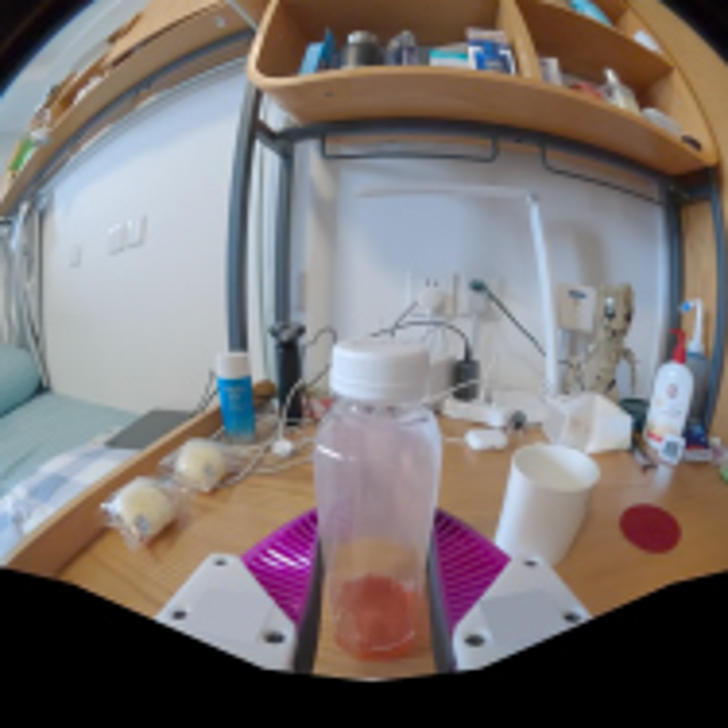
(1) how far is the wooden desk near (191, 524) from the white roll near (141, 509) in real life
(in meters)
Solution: approximately 0.055 m
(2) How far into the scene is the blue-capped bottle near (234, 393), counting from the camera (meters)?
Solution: approximately 0.414 m
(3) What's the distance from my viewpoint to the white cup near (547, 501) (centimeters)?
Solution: approximately 19.6 cm
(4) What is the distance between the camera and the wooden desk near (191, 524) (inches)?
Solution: approximately 10.5 in
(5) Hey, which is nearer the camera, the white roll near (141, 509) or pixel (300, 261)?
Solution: the white roll near (141, 509)
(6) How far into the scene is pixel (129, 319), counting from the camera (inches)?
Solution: approximately 30.4 in
